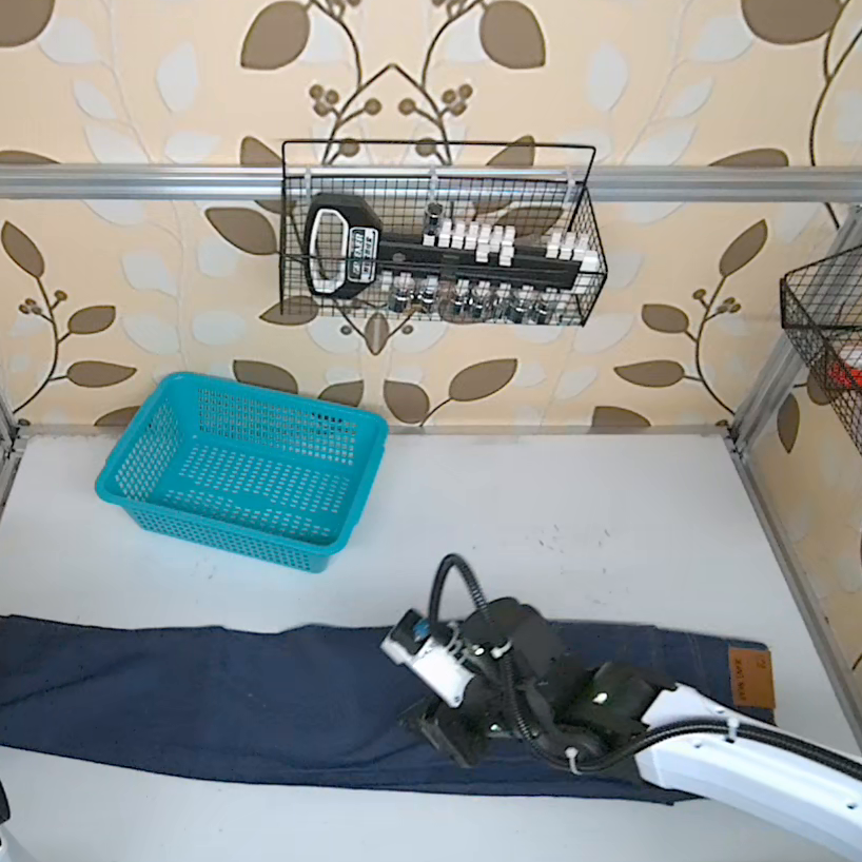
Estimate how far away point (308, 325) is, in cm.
111.4
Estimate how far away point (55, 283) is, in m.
1.07
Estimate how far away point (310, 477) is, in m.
1.18
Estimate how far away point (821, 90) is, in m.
0.87
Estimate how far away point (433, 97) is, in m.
0.88
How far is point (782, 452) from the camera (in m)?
1.19
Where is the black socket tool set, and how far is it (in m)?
(441, 270), 0.860 m
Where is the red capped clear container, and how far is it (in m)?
(861, 367), 0.824 m
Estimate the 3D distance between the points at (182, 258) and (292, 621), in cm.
50.0
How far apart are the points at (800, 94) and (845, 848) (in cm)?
80.5
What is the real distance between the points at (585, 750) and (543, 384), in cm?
73.4
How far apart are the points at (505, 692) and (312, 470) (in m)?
0.60
